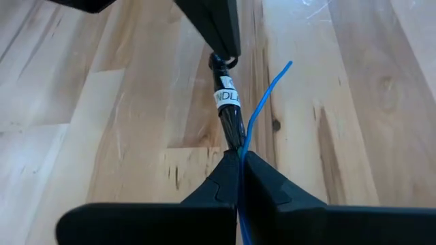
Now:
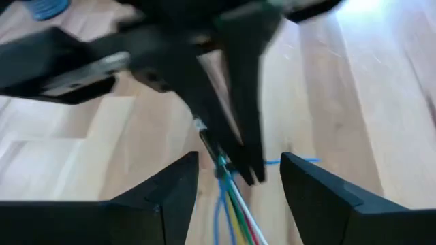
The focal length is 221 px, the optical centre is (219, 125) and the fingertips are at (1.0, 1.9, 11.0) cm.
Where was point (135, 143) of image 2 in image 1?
[128, 123]
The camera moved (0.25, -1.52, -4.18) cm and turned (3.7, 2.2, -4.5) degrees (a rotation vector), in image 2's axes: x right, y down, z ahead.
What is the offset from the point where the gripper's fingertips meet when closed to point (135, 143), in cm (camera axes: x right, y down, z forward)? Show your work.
Same point in image 1: (128, 123)
Lens distortion: small
With the camera's turn undone = (128, 123) rotated by (-3.7, -2.2, 4.5) degrees = (118, 130)
Disparity in x = 118 − 135 = -17 px
Pixels from centre = 118 − 219 = -101 px
Depth = (focal length × move right − pixels from centre × move ahead) ÷ disparity = (221 × 0.25 − (-101) × (-4.18)) ÷ (-17) = (55.25 − 422.18) ÷ (-17) = -366.93 ÷ (-17) = 21.6 cm
Right of the camera ≈ -8.3 cm
Down from the camera ≈ 1.9 cm
Offset = (right, down, depth) − fingertips = (-8.3, 1.9, 21.6) − (1.0, 1.9, 11.0) = (-9.3, 0.0, 10.6) cm
If I closed now, would that point be between the fingertips? no
